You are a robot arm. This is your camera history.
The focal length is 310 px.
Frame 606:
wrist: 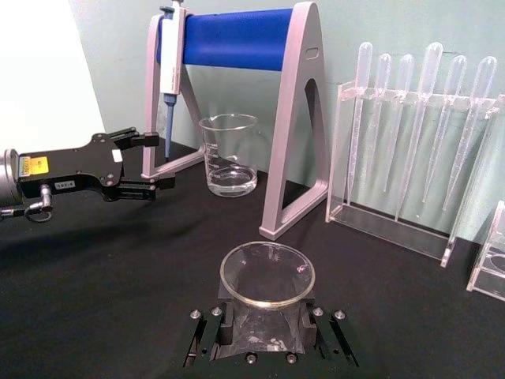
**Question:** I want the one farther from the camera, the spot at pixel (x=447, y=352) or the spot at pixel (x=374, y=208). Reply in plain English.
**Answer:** Looking at the spot at pixel (x=447, y=352) and the spot at pixel (x=374, y=208), the one further back is the spot at pixel (x=374, y=208).

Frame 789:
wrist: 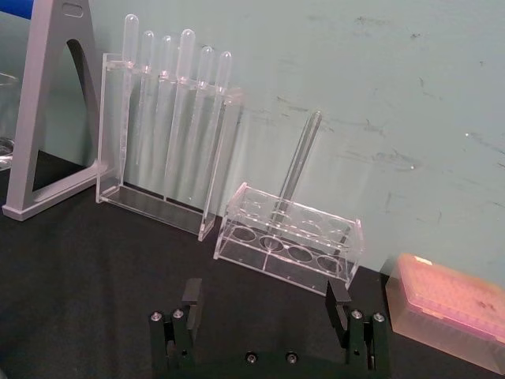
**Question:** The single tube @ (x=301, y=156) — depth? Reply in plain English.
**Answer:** The camera sees the single tube @ (x=301, y=156) at a depth of 15.4 in.

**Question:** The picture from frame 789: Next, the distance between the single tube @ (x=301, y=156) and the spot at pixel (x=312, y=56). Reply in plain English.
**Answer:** Measured point to point, the single tube @ (x=301, y=156) and the spot at pixel (x=312, y=56) are 4.6 in apart.

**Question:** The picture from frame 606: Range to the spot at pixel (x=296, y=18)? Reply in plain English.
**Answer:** The spot at pixel (x=296, y=18) has a depth from the camera of 13.0 in.

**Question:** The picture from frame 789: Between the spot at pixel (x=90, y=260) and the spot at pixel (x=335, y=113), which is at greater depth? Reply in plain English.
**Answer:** From the camera's viewpoint, the farther of the spot at pixel (x=90, y=260) and the spot at pixel (x=335, y=113) is the spot at pixel (x=335, y=113).

